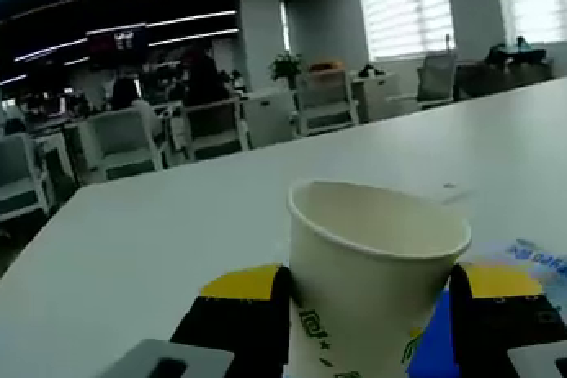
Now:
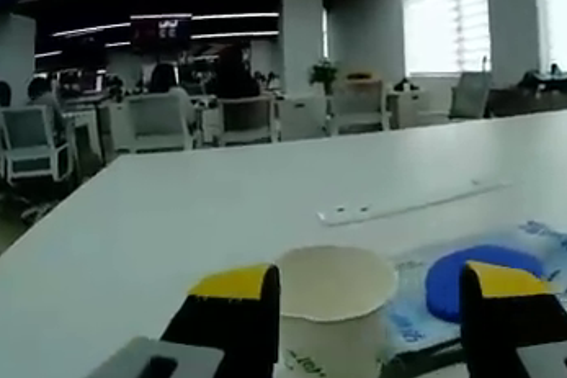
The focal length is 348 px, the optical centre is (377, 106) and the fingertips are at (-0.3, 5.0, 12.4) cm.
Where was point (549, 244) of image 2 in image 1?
[545, 271]
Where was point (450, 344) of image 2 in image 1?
out of view
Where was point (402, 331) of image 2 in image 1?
out of view
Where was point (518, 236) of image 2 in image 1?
[509, 260]
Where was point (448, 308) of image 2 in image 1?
[439, 374]
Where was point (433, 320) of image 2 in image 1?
out of view
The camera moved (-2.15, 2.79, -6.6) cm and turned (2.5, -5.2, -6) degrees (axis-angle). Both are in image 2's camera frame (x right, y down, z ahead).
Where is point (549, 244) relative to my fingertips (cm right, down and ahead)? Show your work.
Match in image 1: (545, 271)
Lens distortion: too large to triangulate
Estimated depth ≈ 27.8 cm
Right of the camera ≈ 16.2 cm
Down from the camera ≈ 12.9 cm
Offset = (right, down, depth) - fingertips = (16.2, 12.9, 27.8) - (-0.3, 5.0, 12.4) = (16.5, 7.9, 15.4) cm
Would closing now pinch that exact spot? no
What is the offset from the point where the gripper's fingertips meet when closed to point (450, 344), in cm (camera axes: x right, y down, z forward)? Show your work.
Match in image 1: out of view, so can't triangulate
Estimated depth ≈ 17.9 cm
Right of the camera ≈ 4.6 cm
Down from the camera ≈ 15.1 cm
Offset = (right, down, depth) - fingertips = (4.6, 15.1, 17.9) - (-0.3, 5.0, 12.4) = (4.9, 10.1, 5.5) cm
Would closing now pinch that exact spot? no
